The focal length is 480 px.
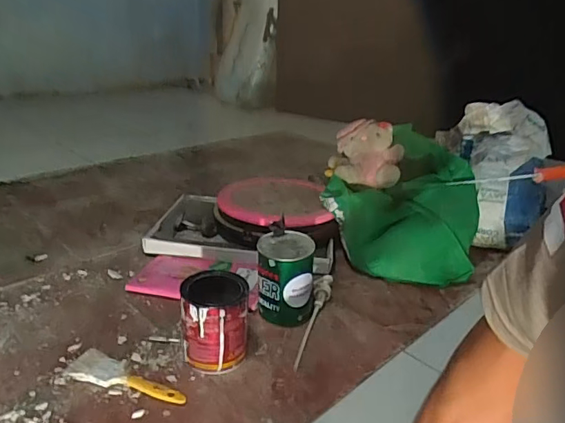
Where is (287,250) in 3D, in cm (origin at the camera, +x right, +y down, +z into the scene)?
(0.8, 6.6, 81.3)

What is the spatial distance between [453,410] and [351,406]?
291 millimetres

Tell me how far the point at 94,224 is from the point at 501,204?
96.3 cm

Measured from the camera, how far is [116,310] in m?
0.85

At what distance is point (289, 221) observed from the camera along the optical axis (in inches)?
40.34

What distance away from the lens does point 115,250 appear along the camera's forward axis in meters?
1.04

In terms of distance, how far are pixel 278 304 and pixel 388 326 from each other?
20.7 cm

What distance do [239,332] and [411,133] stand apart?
2.095ft

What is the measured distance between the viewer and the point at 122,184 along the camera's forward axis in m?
1.38

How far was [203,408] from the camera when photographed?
0.66 m

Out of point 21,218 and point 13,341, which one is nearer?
point 13,341

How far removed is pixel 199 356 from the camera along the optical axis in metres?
0.72

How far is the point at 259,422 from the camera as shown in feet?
2.13

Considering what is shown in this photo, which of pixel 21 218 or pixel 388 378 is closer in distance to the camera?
pixel 388 378

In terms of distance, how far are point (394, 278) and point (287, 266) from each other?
0.971 feet

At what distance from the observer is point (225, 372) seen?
2.387 ft

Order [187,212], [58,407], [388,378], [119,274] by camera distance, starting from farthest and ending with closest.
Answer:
[187,212] > [119,274] > [388,378] > [58,407]

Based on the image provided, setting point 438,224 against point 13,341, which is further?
point 438,224

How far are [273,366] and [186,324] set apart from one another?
0.508ft

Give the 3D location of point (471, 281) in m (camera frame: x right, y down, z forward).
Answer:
(0.381, 0.141, 0.971)

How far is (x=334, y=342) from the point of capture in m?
0.81

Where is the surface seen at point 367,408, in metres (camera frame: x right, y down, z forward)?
(0.121, 0.281, 0.683)

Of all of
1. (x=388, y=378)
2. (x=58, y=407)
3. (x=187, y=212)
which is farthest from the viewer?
(x=187, y=212)
